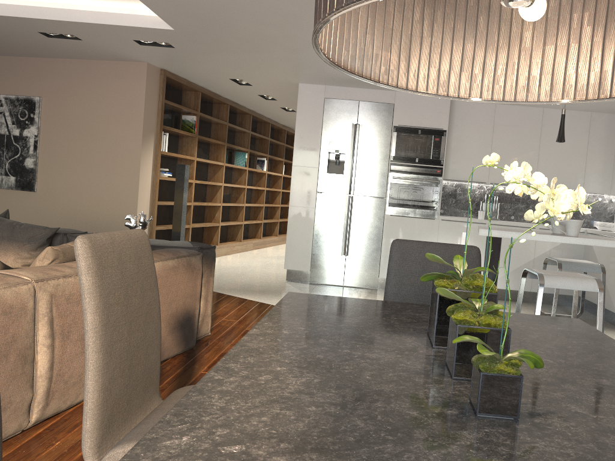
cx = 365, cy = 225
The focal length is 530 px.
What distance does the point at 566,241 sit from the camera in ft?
10.6

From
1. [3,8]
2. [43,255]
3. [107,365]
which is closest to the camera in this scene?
[107,365]

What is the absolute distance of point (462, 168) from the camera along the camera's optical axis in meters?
6.86

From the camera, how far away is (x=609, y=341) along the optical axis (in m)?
1.56

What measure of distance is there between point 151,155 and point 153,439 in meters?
6.30

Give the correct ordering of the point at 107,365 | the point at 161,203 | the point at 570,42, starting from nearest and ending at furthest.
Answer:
the point at 570,42 → the point at 107,365 → the point at 161,203

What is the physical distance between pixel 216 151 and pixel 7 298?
21.5ft

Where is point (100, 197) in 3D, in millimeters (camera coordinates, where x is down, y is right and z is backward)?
(-331, -3196, -6373)

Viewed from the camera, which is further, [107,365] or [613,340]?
[613,340]

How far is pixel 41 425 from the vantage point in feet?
7.62

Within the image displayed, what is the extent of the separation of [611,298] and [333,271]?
324cm

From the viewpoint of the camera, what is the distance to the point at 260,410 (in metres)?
0.85

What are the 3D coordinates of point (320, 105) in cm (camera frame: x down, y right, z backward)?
(-149, -56, -661)

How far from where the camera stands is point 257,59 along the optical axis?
5.59m

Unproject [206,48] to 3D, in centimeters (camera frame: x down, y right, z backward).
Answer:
(-179, -161, -534)

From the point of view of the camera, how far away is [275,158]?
10608 millimetres

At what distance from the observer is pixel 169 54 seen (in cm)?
575

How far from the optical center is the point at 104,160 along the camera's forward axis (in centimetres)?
635

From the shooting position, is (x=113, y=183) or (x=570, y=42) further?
(x=113, y=183)

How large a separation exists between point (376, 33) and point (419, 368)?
0.69m

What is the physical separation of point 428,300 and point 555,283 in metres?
1.03

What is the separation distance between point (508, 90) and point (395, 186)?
17.4ft
